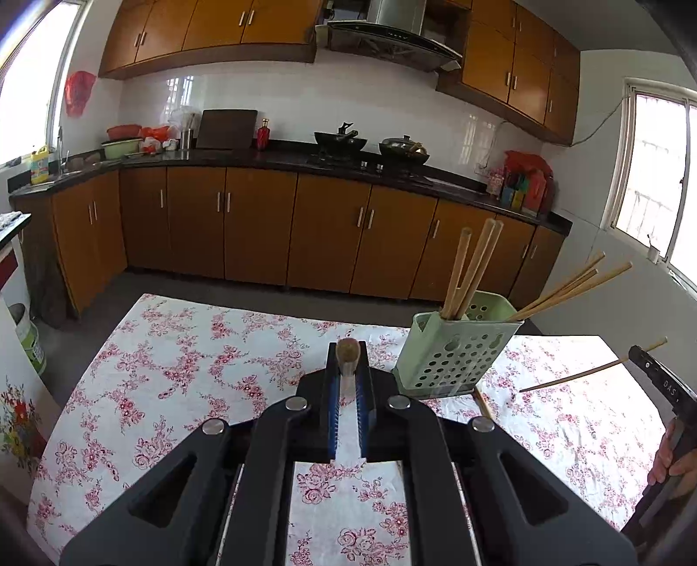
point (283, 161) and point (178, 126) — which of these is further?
point (178, 126)

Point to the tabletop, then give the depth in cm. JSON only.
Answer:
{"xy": [182, 361], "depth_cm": 29.5}

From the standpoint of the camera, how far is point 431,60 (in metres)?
1.175

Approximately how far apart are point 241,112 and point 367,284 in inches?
55.89

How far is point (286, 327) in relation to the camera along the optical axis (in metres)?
0.399

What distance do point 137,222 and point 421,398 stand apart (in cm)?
172.1

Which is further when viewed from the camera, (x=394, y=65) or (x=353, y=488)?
(x=394, y=65)

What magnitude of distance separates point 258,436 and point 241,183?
4.511 feet

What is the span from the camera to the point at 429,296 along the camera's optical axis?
5.528 feet

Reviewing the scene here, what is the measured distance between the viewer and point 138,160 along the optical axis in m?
1.123

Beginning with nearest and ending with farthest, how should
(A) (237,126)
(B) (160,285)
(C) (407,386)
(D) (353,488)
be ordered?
(D) (353,488)
(C) (407,386)
(B) (160,285)
(A) (237,126)

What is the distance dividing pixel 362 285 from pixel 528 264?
1.205m

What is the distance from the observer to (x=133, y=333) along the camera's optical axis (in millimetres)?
303

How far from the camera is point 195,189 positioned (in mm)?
1194

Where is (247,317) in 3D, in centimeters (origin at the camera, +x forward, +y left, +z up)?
(40.1, 15.7, -5.4)

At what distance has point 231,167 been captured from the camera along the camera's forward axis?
1168 mm

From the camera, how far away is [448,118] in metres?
1.598

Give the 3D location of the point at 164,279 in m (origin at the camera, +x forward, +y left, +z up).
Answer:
(1.415, 1.154, 0.021)
